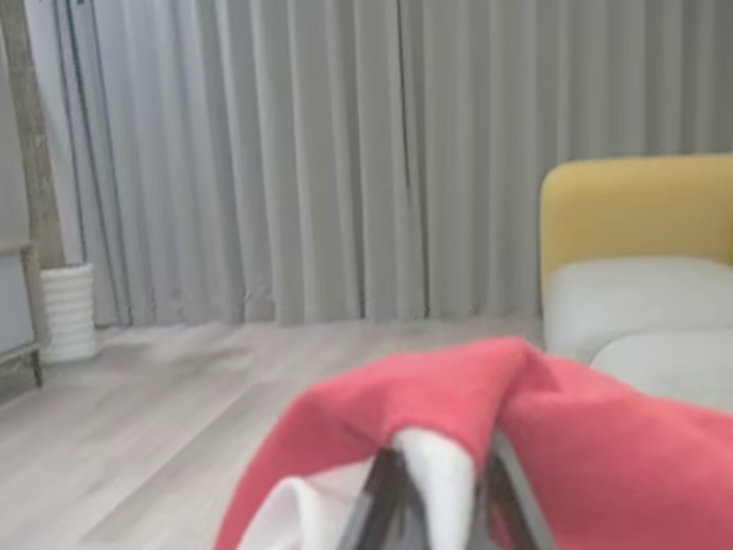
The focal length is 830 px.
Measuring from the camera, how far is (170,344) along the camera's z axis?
3525mm

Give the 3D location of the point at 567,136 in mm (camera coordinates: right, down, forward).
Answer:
(875, -595, 3606)

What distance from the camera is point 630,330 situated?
64.17 inches

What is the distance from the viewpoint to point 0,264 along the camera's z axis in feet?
8.910

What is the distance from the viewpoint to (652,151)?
139.87 inches

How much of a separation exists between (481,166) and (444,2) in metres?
0.691

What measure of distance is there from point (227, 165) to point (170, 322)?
78.2 cm

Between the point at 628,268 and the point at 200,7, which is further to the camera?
the point at 200,7

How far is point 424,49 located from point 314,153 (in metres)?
0.643

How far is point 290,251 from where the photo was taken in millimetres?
3823

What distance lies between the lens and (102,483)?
6.330 feet

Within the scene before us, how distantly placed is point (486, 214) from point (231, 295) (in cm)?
122.8

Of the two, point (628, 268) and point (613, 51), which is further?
point (613, 51)

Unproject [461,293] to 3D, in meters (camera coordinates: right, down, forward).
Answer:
(0.436, 0.087, 3.754)

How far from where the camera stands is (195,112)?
3.822 m

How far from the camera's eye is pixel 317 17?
3.694 m

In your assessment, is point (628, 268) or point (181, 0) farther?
point (181, 0)

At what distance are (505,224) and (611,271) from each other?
135.0 centimetres

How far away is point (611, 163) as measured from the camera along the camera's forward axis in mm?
2788

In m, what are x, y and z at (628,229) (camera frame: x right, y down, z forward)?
(0.878, -0.153, 2.736)

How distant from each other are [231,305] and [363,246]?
0.676 metres
